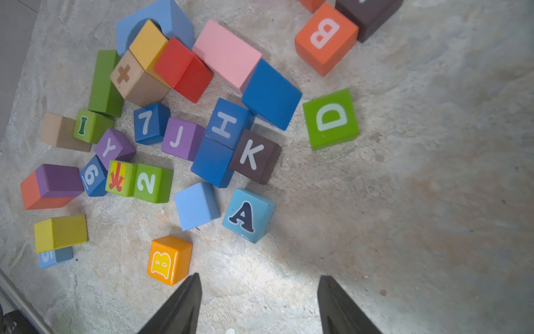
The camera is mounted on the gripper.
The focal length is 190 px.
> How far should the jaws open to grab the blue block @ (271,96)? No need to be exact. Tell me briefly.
About 4 cm, judging by the image.
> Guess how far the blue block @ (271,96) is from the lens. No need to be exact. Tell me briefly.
Close to 13 cm.
